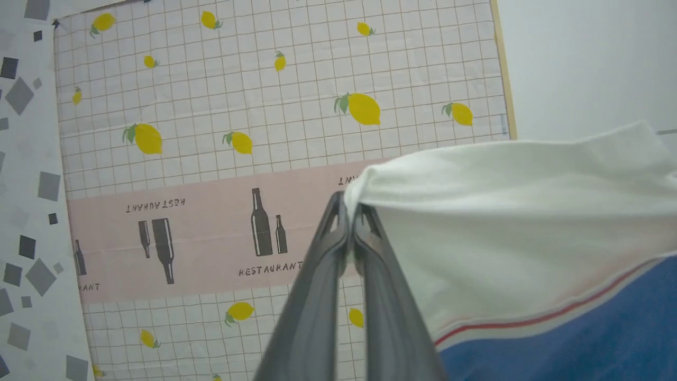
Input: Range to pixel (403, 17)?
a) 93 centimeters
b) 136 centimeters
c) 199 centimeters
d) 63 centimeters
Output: d
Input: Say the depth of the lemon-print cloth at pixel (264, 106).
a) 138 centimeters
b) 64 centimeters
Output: b
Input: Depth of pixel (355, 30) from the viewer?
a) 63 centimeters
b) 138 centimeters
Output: a
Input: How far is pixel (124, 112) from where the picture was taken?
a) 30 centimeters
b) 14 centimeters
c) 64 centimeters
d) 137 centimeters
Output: c
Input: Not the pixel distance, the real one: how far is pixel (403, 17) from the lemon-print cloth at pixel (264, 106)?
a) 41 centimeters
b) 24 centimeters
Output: a
